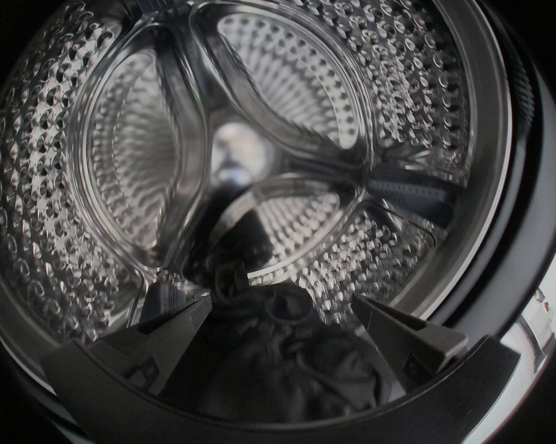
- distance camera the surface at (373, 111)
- I'd say 7.7 inches.
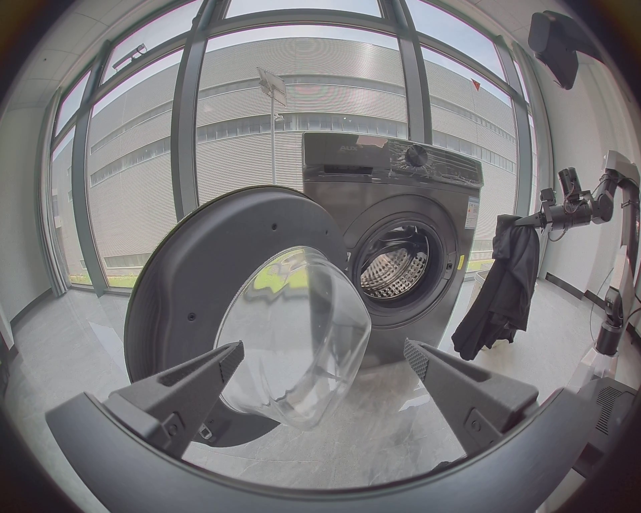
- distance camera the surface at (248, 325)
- I'd say 7.2 inches.
